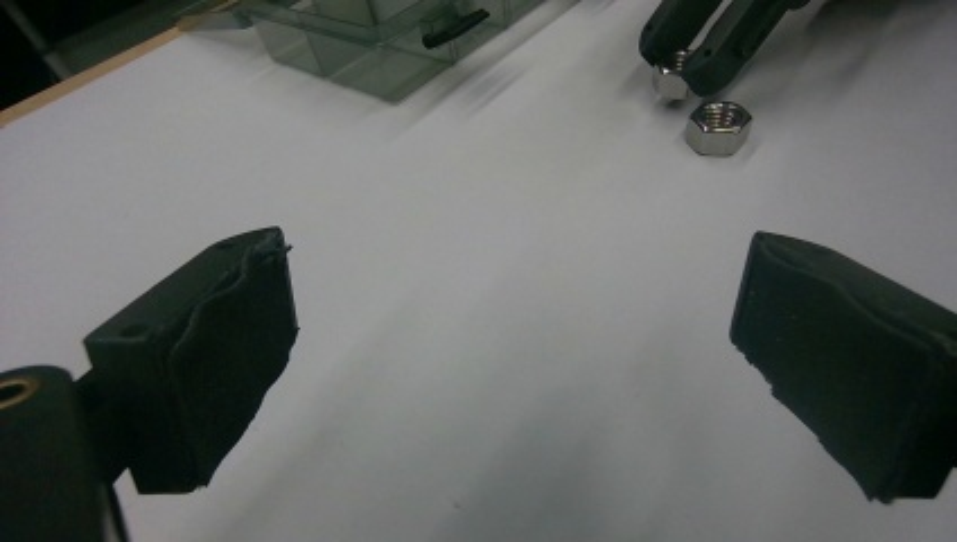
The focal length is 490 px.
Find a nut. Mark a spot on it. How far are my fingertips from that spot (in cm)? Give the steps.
Where the fingertips would meet: pixel (521, 279), depth ≈ 11.2 cm
Nut: pixel (718, 123), depth ≈ 19.8 cm
Forward = object depth − fingertip depth = 19.8 − 11.2 = 8.6 cm
Right of the fingertips ≈ 8.8 cm
Down from the fingertips ≈ -6.2 cm
Straight-line distance = √(forward² + right² + down²) = √(8.6² + 8.8² + (-6.2)²) = 13.8 cm
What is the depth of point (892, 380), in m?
0.062
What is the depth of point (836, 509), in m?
0.111
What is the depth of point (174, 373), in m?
0.065
